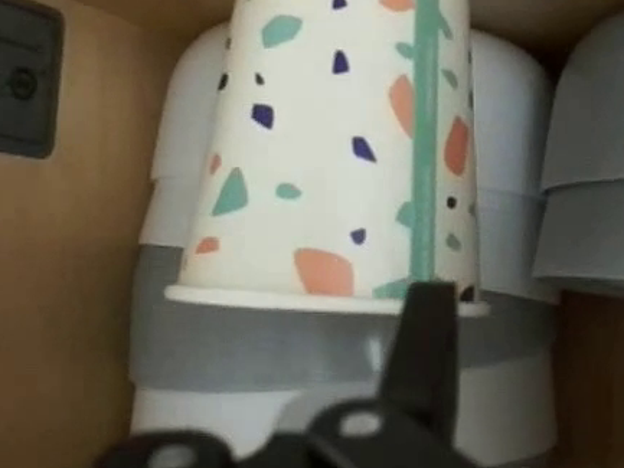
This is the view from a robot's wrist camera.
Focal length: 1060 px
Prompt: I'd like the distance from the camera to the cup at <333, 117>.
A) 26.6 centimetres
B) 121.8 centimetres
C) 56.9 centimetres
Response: A) 26.6 centimetres

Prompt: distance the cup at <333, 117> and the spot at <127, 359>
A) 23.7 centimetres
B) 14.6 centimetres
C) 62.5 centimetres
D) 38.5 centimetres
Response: A) 23.7 centimetres

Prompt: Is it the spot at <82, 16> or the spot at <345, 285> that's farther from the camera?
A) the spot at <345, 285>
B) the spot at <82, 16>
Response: B) the spot at <82, 16>

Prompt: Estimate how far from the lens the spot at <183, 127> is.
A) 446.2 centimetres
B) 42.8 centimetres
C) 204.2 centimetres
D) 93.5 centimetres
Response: B) 42.8 centimetres

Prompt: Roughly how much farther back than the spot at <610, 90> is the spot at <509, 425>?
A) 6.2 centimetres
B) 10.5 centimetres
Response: A) 6.2 centimetres

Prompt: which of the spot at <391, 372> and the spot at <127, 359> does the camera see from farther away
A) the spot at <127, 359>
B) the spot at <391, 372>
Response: A) the spot at <127, 359>

